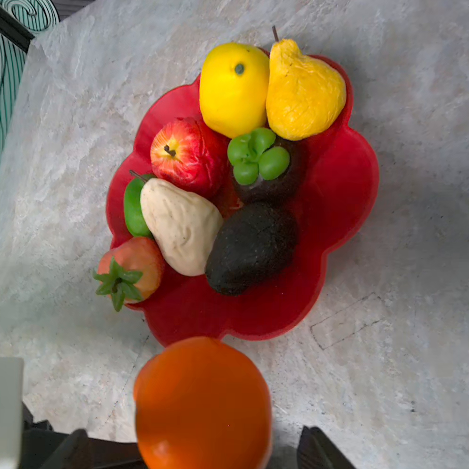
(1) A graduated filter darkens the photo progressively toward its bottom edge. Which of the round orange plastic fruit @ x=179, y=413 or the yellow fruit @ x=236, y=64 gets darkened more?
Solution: the round orange plastic fruit
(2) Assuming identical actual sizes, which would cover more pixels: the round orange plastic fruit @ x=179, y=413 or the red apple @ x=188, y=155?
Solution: the round orange plastic fruit
